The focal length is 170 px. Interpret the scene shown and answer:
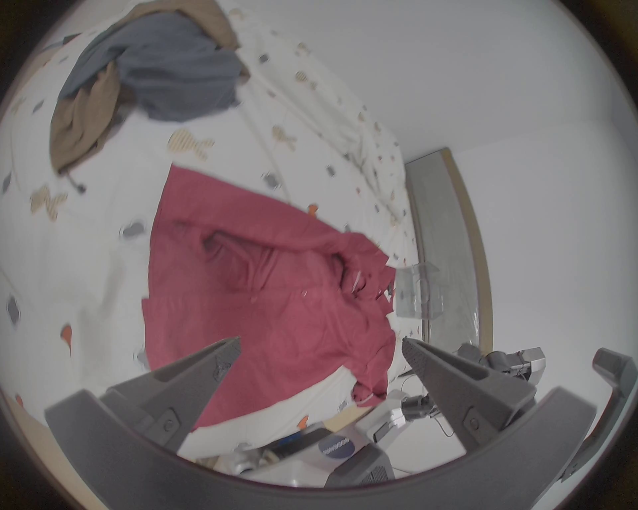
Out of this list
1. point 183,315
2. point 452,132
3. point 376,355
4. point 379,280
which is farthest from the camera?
point 452,132

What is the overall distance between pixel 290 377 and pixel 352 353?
0.178 m

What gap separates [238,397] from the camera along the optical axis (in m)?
0.202

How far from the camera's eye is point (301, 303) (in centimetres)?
33.1

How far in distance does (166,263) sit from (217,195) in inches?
4.50

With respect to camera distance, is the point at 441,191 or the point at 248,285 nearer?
the point at 248,285

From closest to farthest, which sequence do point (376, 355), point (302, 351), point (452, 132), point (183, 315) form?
1. point (183, 315)
2. point (302, 351)
3. point (376, 355)
4. point (452, 132)

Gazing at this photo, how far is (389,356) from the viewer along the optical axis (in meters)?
0.461

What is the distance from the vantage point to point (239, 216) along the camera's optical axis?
22.8 centimetres

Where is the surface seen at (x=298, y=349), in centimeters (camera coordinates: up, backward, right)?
(-17.9, -30.3, -3.7)

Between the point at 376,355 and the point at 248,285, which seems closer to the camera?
the point at 248,285

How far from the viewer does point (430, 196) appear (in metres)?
1.065

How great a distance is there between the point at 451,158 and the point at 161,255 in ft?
5.522

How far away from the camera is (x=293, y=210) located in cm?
31.4

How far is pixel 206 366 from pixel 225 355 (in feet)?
0.055

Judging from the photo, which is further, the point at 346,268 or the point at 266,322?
the point at 346,268

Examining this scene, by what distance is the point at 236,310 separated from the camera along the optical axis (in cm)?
24.1

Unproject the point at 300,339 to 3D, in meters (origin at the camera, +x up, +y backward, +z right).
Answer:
(-0.161, -0.314, -0.034)

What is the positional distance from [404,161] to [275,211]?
146.1 centimetres

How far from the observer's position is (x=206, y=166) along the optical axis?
24.6cm

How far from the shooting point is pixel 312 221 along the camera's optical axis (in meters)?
0.345

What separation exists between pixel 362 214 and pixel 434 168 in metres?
1.008

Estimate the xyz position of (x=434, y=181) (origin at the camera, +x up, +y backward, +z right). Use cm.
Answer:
(54.5, -105.8, 84.6)
